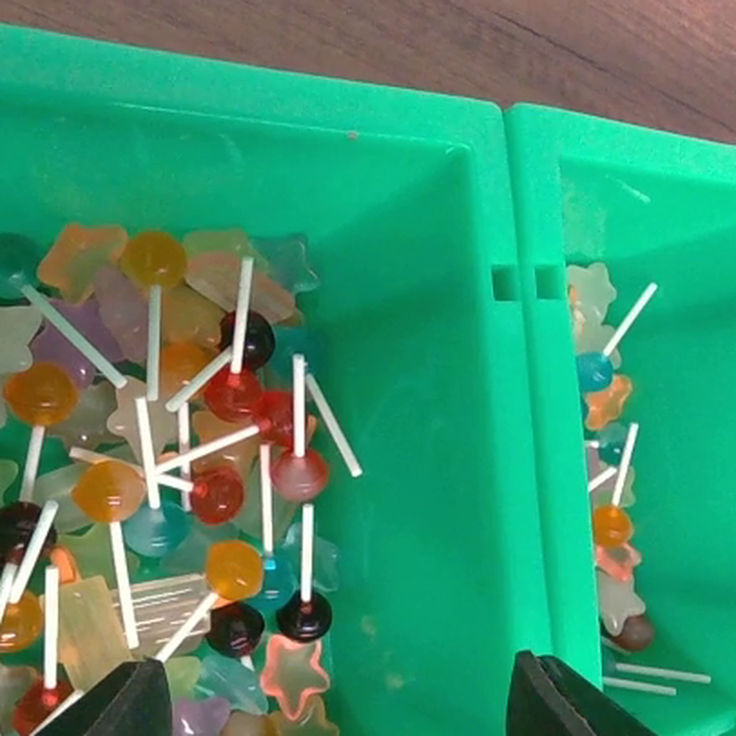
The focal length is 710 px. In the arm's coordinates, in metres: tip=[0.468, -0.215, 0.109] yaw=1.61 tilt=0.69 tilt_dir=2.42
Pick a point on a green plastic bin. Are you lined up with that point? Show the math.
Green plastic bin: pixel (445, 209)
Where the gripper would land if it went straight down: (170, 604)
Error right in the picture: about 0.036 m
Error up in the picture: about 0.082 m
Picture right, in the arm's axes = (cos(yaw), sin(yaw)) = (cos(1.61), sin(1.61)) = (-0.039, 0.999)
Picture up, in the arm's axes = (-sin(yaw), cos(yaw)) = (-0.999, -0.039)
Move = error right * picture right + error up * picture up = 0.036 * (-0.039, 0.999) + 0.082 * (-0.999, -0.039) = (-0.083, 0.033) m
New position = tip + move = (0.468, -0.215) + (-0.083, 0.033) = (0.385, -0.182) m
Length of the move = sqrt((-0.083)^2 + 0.033^2) = 0.089 m
Lined up (within 0.02 m)? 0.089 >= 0.02, so no
